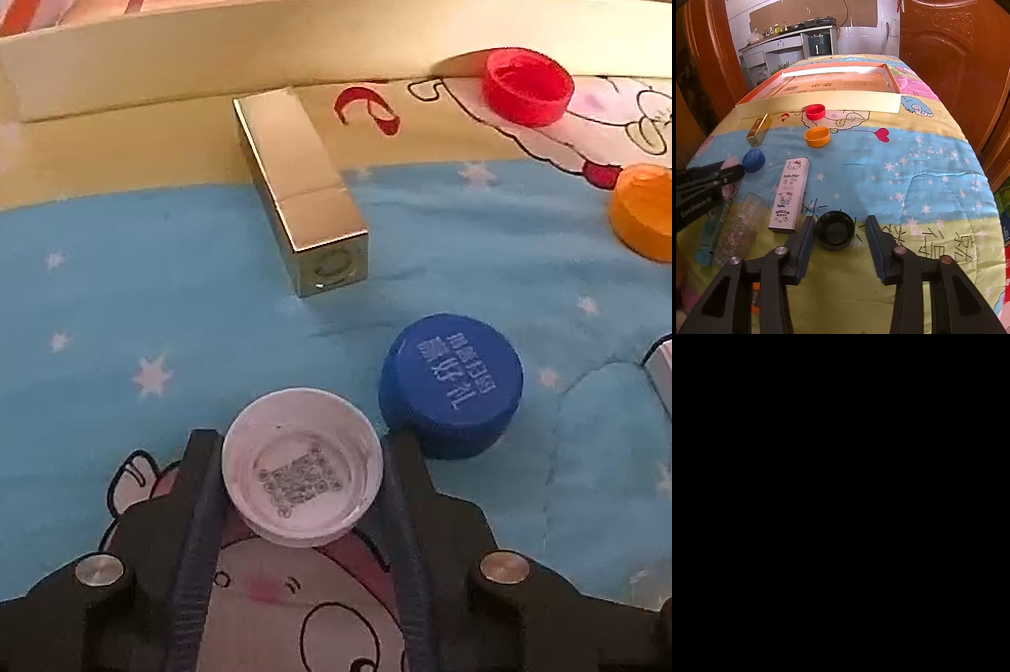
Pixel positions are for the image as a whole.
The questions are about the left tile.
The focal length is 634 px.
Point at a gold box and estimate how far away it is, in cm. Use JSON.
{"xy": [304, 210], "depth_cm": 14.7}
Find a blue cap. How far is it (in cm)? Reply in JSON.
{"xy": [451, 370], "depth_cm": 12.4}
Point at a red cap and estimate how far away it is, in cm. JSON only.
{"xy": [526, 84], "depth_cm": 19.8}
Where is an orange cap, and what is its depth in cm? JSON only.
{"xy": [659, 212], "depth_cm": 15.7}
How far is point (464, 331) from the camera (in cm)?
13.0
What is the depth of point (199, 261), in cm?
15.7
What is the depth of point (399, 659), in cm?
10.3
